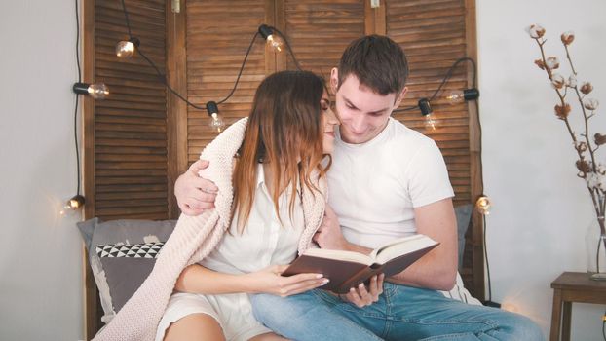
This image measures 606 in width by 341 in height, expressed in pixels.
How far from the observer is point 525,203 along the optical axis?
8.79 ft

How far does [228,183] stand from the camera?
151cm

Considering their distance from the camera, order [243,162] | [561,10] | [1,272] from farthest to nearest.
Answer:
[561,10] → [1,272] → [243,162]

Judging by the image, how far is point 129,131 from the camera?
2.78 meters

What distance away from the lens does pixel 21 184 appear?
2230 millimetres

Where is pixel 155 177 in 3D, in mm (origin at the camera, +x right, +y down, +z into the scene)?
(-752, 37, 2893)

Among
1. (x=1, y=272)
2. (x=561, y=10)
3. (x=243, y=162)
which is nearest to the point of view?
(x=243, y=162)

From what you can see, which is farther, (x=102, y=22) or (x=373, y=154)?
(x=102, y=22)

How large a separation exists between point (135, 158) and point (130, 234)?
1.69 ft

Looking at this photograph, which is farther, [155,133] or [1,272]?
[155,133]

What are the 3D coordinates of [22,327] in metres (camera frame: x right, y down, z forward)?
(-1.09, 0.61, 2.21)

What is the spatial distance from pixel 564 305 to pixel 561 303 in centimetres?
16

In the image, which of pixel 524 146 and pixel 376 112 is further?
pixel 524 146

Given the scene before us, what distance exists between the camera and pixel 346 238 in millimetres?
1833

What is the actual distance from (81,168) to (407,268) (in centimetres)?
163

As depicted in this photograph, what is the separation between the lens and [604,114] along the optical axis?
2537 millimetres

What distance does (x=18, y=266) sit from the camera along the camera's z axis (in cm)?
220

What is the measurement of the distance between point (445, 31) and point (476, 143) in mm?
585

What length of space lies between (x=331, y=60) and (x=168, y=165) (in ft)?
3.31

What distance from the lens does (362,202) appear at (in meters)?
1.80

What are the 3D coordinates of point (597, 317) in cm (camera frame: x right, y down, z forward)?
(132, 65, 253)

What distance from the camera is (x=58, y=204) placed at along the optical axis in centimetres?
243

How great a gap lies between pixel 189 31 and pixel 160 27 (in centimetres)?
15
